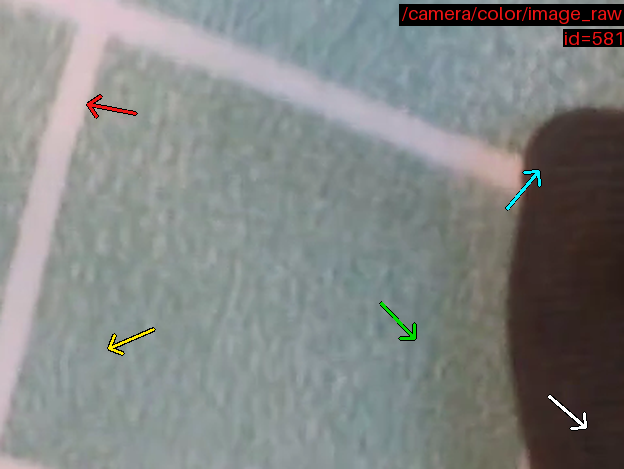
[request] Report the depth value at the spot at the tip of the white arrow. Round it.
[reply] Estimated at 0.12 m.
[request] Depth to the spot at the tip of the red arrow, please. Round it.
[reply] Roughly 0.12 m from the viewpoint.
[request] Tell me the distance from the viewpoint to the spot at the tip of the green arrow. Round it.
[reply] 0.13 m from the camera.
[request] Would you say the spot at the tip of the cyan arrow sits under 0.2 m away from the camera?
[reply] yes
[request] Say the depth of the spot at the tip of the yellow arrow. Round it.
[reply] Its depth is about 0.12 m.
